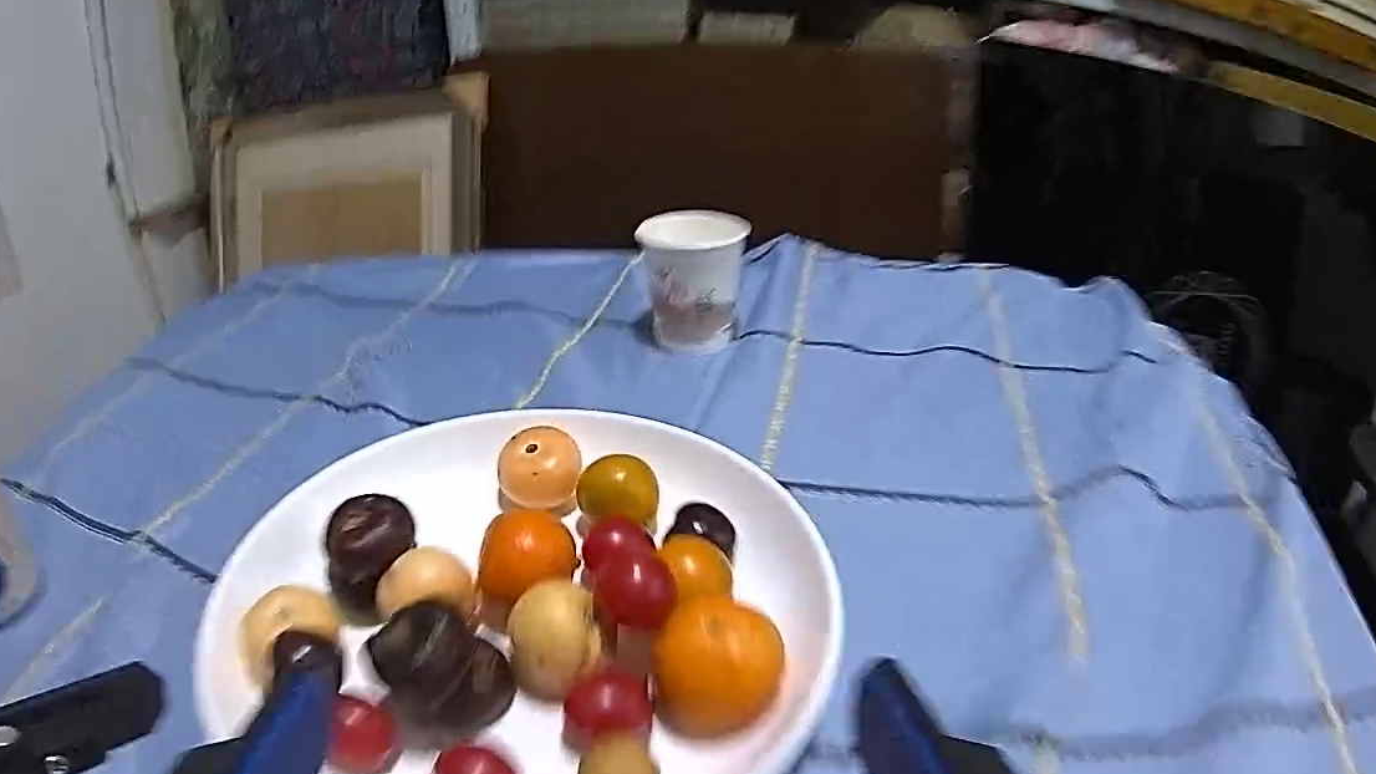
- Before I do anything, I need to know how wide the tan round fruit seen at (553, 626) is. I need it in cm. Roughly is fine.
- About 3 centimeters.
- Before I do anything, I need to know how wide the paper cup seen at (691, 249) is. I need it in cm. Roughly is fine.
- About 6 centimeters.
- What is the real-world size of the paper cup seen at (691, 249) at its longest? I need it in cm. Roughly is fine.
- About 10 centimeters.
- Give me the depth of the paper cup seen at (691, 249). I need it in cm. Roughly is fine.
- About 47 centimeters.
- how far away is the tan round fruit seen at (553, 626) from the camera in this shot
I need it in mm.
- About 266 millimeters.
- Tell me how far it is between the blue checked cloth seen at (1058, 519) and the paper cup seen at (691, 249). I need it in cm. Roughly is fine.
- About 27 centimeters.
